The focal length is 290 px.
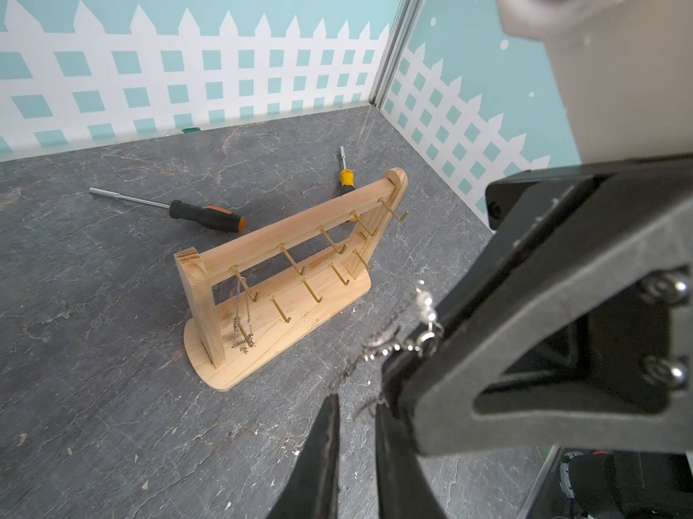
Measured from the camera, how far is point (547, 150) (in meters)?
0.53

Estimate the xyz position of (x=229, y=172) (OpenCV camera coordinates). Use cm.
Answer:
(-19.6, -13.9, 49.4)

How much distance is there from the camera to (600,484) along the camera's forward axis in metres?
0.33

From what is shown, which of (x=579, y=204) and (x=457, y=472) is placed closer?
(x=579, y=204)

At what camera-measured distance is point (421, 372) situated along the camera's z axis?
0.07 meters

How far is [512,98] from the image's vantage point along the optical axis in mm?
548

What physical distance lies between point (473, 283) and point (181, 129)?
0.61 m

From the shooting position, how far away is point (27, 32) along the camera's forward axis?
0.35 metres

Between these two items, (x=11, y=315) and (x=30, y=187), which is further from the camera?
(x=30, y=187)

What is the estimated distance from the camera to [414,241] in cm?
53.5

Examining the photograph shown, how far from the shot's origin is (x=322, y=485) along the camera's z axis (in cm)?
6.3

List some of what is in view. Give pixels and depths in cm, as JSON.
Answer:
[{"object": "grey table", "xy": [72, 336], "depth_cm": 31.6}]

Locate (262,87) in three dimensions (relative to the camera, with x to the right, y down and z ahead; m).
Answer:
(-0.168, -0.326, 0.583)

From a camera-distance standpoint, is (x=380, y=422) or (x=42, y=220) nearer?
(x=380, y=422)

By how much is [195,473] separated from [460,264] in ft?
1.56

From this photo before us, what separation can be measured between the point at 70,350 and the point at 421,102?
2.511 feet

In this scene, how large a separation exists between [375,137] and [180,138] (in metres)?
0.40

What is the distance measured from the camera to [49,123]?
42.3 centimetres
